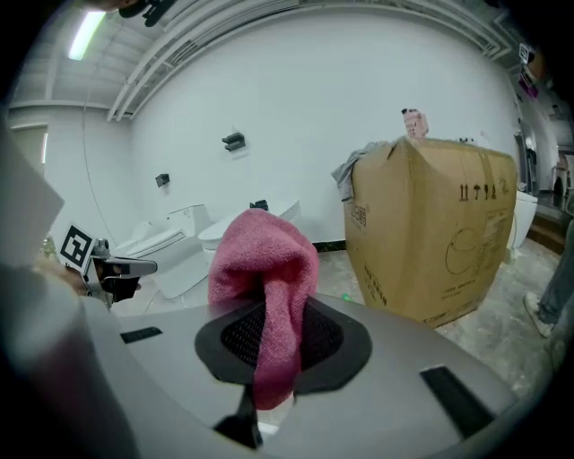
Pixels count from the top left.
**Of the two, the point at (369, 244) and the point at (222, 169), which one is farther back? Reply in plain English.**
I think the point at (222, 169).

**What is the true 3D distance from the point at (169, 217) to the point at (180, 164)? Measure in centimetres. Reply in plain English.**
They're about 61.4 cm apart.

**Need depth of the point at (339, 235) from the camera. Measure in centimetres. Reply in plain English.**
Roughly 109.0 cm.

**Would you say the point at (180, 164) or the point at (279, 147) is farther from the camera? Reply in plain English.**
It would be the point at (180, 164).

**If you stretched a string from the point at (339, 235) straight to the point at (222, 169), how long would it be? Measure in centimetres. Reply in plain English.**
Straight line: 117.7 cm.

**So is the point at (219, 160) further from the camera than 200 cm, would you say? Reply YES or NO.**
NO

